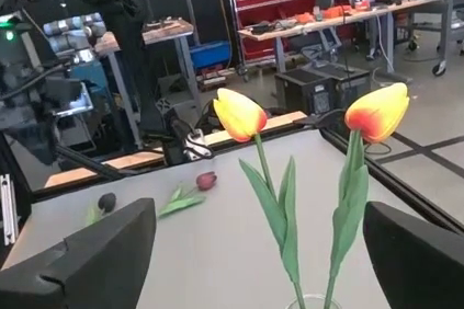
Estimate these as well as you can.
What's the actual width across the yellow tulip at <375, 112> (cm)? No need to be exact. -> 3 cm
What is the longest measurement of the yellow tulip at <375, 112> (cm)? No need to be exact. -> 4 cm
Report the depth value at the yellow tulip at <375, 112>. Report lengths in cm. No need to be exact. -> 23 cm
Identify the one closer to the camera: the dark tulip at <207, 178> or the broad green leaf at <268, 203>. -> the broad green leaf
